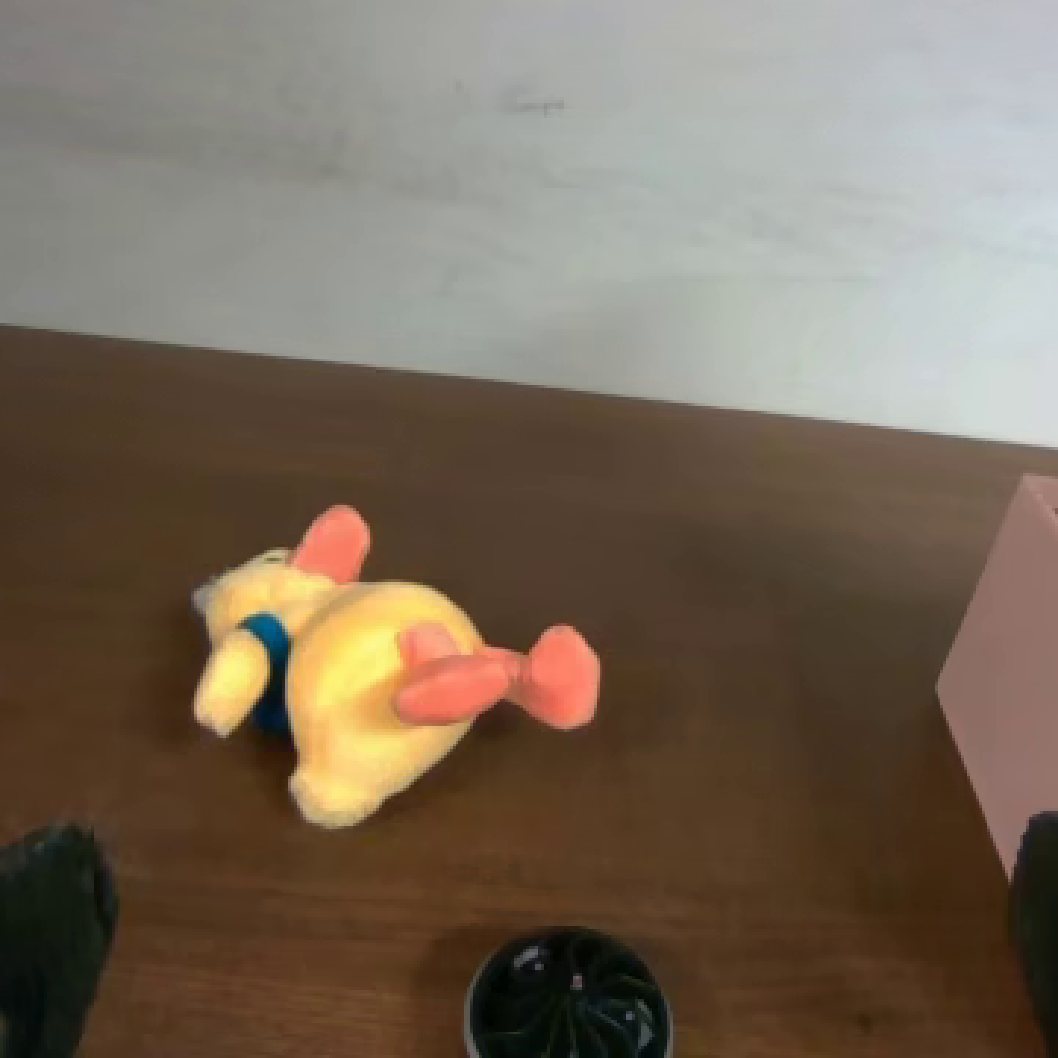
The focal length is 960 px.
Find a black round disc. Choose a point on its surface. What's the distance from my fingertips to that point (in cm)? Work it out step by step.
Where the fingertips would meet: at (550, 868), depth ≈ 9.5 cm
Black round disc: at (568, 1000), depth ≈ 23.9 cm
Ahead = object depth - fingertip depth = 23.9 - 9.5 = 14.4 cm
Right of the fingertips ≈ 0.3 cm
Down from the fingertips ≈ 8.5 cm
Distance = √(ahead² + right² + down²) = √(14.4² + 0.3² + 8.5²) = 16.7 cm
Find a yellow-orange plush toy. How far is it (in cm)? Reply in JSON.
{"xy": [360, 665], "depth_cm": 29.5}
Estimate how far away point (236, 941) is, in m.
0.267
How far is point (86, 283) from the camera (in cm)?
59.9
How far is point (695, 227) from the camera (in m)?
0.567
